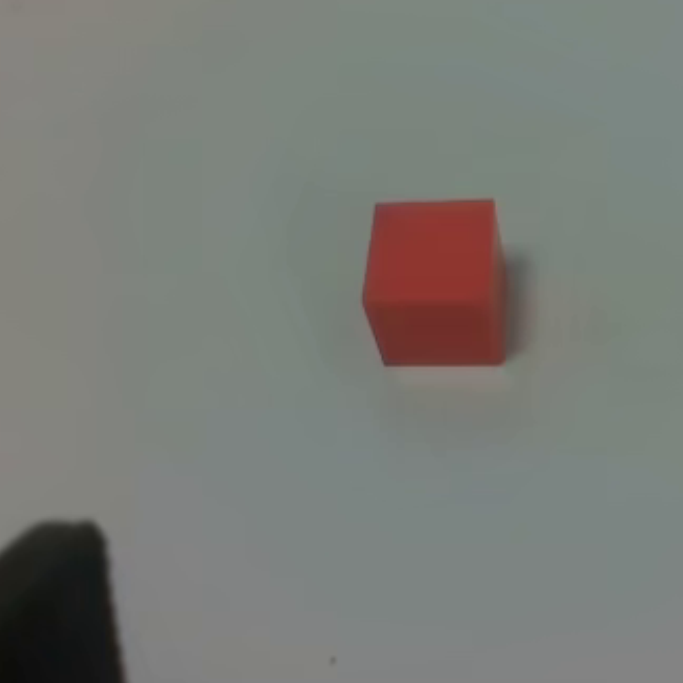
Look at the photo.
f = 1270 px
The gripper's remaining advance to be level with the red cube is 0.26 meters.
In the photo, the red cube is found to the left of the gripper.
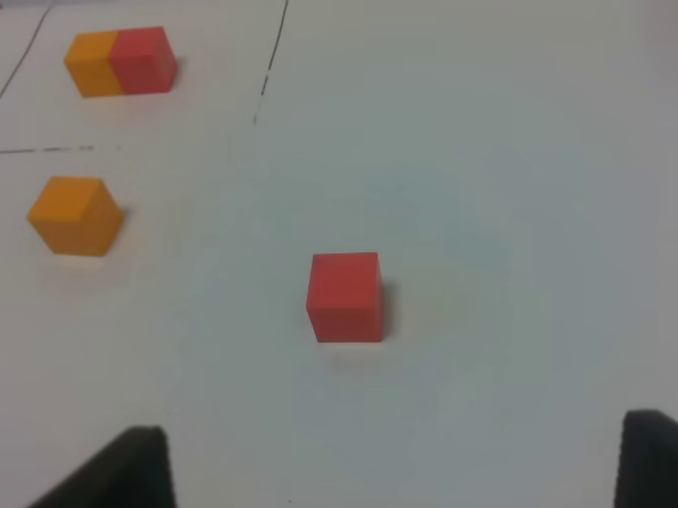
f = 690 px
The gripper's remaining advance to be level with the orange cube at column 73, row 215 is 0.35 meters.
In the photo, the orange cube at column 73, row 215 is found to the left of the gripper.
